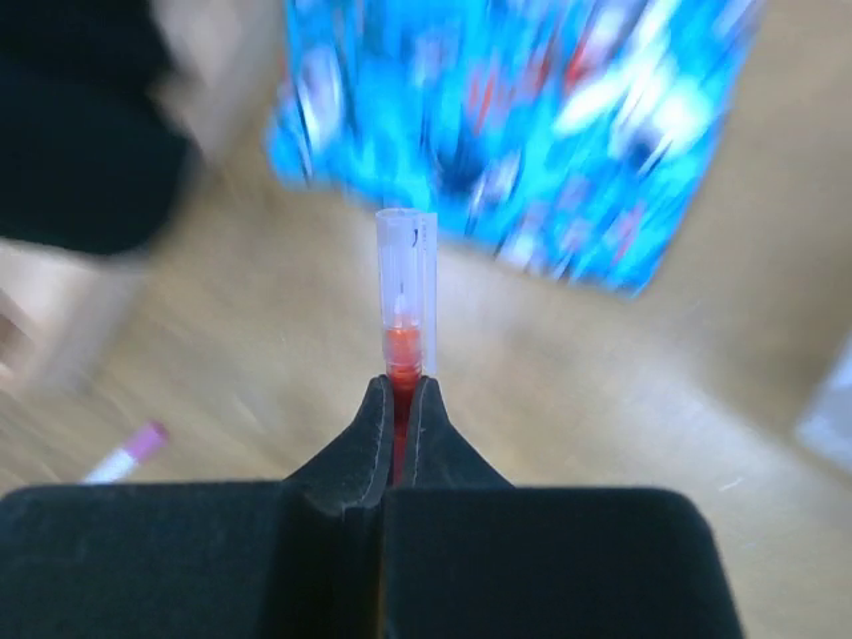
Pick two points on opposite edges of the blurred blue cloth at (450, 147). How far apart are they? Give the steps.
Physical size ~ 30.9 cm
Edge pixels: (268, 147), (714, 147)
Apparent size = 714 - 268 = 446 px
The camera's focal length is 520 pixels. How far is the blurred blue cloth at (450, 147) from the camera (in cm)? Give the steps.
Depth = focal length * physical size / apparent size = 520 * 30.9 / 446 = 36.0 cm
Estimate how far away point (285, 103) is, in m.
0.382
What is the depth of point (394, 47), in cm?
36.9
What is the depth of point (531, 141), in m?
0.333
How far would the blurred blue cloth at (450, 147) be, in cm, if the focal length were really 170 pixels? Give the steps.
Depth = focal length * physical size / apparent size = 170 * 30.9 / 446 = 11.8 cm
